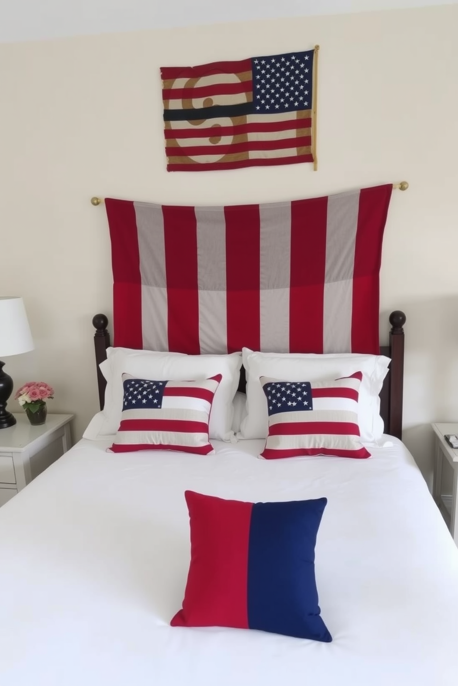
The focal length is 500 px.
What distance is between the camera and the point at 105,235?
8.30ft

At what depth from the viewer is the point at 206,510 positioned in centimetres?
128

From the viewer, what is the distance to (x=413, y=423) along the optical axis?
8.00 ft

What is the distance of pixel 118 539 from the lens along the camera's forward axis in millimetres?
1483

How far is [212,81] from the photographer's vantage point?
2299 mm

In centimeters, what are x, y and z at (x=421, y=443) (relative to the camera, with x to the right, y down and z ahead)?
(94, 49, 246)

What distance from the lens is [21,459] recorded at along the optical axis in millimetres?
2293

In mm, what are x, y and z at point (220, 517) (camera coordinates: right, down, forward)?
(-21, 438, 1261)

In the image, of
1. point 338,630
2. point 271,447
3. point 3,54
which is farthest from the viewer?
point 3,54

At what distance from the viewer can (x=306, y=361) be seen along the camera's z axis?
2217mm

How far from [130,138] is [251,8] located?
772 mm

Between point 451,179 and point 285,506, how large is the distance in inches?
67.7

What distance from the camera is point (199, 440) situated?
2.06 m

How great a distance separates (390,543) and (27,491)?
1235mm

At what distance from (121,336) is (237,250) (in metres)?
0.72

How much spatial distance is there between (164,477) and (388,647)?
3.26 ft

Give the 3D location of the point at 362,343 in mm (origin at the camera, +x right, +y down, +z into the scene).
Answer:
(624, 3, 2346)

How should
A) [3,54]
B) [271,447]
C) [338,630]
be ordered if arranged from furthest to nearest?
[3,54], [271,447], [338,630]

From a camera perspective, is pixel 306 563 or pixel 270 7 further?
pixel 270 7

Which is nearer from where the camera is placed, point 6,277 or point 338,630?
point 338,630

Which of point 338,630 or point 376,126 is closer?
point 338,630

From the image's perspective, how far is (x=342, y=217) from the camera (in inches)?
90.4

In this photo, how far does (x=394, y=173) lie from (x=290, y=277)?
0.66 meters
